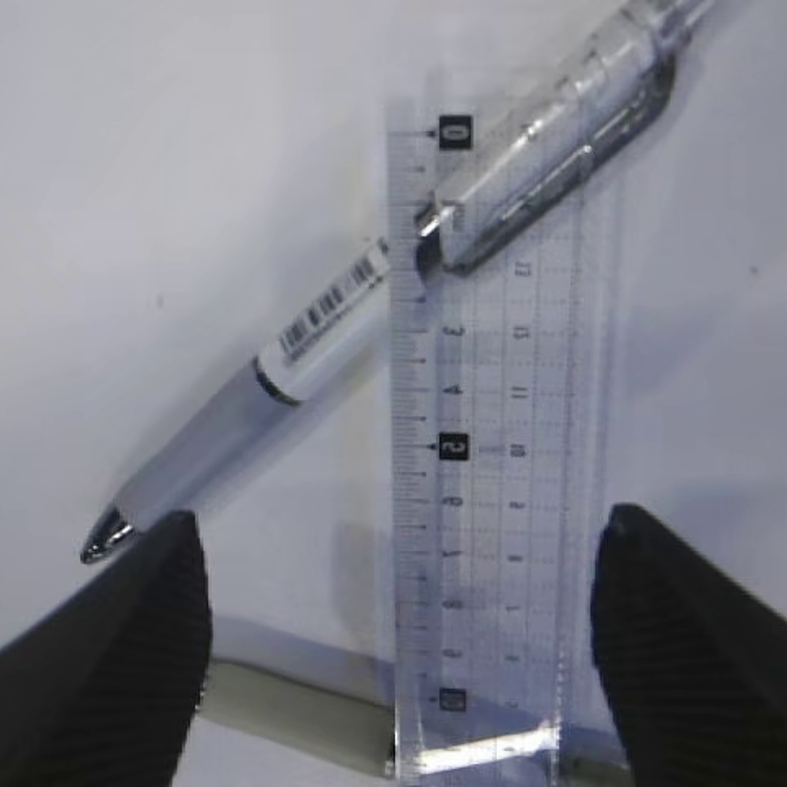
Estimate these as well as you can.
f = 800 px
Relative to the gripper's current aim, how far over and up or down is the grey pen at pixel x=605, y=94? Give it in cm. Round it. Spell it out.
Three centimetres right, six centimetres up.
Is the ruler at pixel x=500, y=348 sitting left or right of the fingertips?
Right.
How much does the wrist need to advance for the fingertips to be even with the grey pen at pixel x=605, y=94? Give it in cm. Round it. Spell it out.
Two centimetres.
